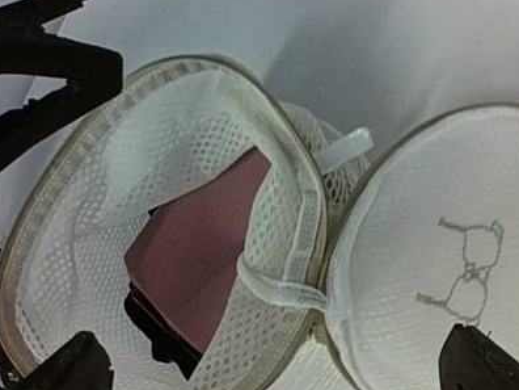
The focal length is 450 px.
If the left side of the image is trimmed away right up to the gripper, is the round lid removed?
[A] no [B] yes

A

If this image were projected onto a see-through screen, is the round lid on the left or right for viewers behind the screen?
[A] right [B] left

B

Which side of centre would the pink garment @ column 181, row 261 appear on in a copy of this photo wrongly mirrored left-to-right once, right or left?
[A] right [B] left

A

